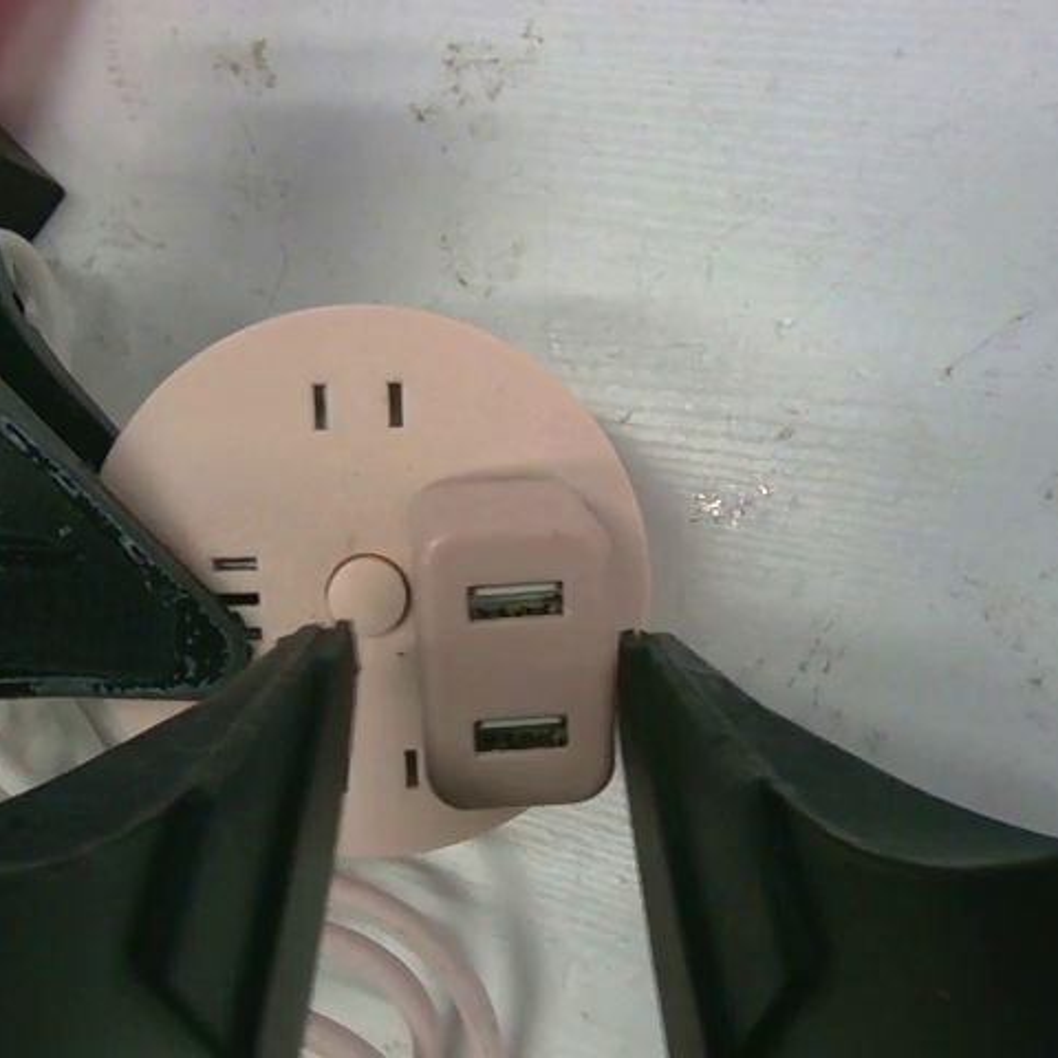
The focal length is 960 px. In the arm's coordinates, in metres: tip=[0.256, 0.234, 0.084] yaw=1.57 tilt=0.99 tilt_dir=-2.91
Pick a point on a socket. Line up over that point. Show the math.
Socket: pixel (355, 402)
Spot straight below the gripper: (482, 644)
Offset right in the image ≈ -0.026 m
Offset up in the image ≈ 0.042 m
Image right, in the arm's axes = (cos(yaw), sin(yaw)) = (cos(1.57), sin(1.57)) = (0.001, 1.000)
Image up, in the arm's axes = (-sin(yaw), cos(yaw)) = (-1.000, 0.001)
Move = offset right · image right + offset up · image up = -0.026 · (0.001, 1.000) + 0.042 · (-1.000, 0.001) = (-0.042, -0.026) m
Goal = tip + move = (0.256, 0.234) + (-0.042, -0.026) = (0.214, 0.208) m
Length of the move = √((-0.042)² + (-0.026)²) = 0.049 m
Lined up to begin with (within 0.02 m)? 0.049 ≥ 0.02, so no
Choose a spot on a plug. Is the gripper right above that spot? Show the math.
Plug: pixel (512, 545)
Spot straight below the gripper: (482, 644)
Offset right in the image ≈ 0.007 m
Offset up in the image ≈ 0.015 m
Image right, in the arm's axes = (cos(yaw), sin(yaw)) = (cos(1.57), sin(1.57)) = (0.001, 1.000)
Image up, in the arm's axes = (-sin(yaw), cos(yaw)) = (-1.000, 0.001)
Move = offset right · image right + offset up · image up = 0.007 · (0.001, 1.000) + 0.015 · (-1.000, 0.001) = (-0.015, 0.007) m
Goal = tip + move = (0.256, 0.234) + (-0.015, 0.007) = (0.241, 0.241) m
Length of the move = √((-0.015)² + 0.007²) = 0.017 m
Lined up (within 0.02 m)? 0.017 < 0.02, so yes
